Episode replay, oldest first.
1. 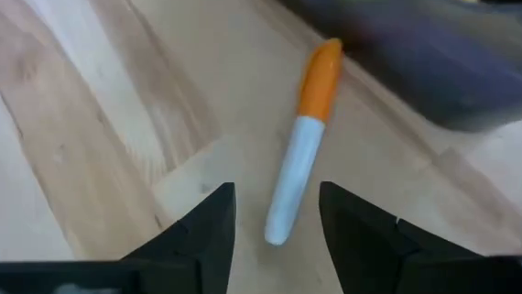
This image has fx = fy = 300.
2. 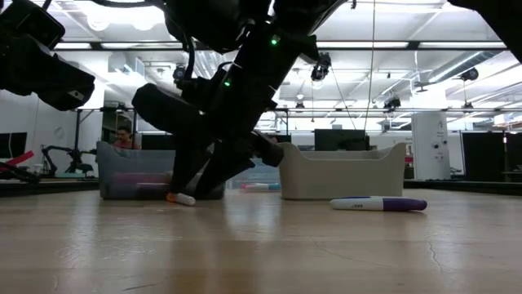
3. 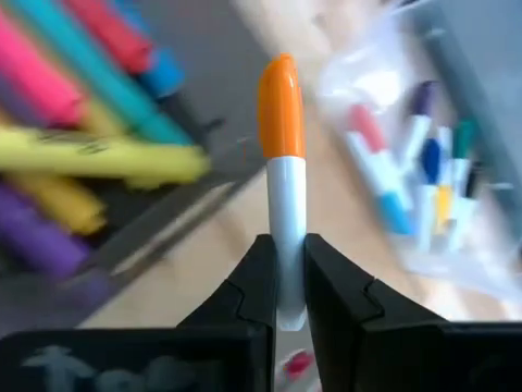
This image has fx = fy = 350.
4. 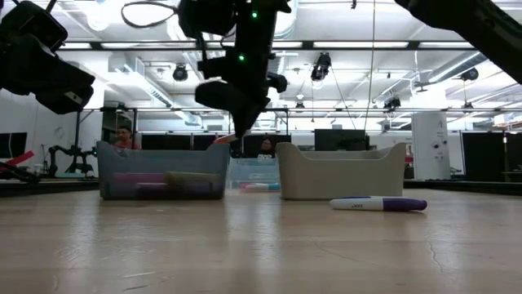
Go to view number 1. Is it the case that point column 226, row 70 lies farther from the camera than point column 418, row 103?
Yes.
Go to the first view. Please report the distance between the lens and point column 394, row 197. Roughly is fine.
About 12 cm.
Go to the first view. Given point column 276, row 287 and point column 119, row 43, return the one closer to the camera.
Point column 276, row 287.
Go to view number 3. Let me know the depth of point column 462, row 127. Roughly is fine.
About 30 cm.
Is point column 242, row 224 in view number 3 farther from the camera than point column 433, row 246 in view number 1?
Yes.
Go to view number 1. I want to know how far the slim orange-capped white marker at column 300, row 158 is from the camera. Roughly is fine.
About 12 cm.
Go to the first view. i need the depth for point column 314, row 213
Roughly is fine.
About 12 cm.
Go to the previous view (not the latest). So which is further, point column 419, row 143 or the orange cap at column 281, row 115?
Point column 419, row 143.
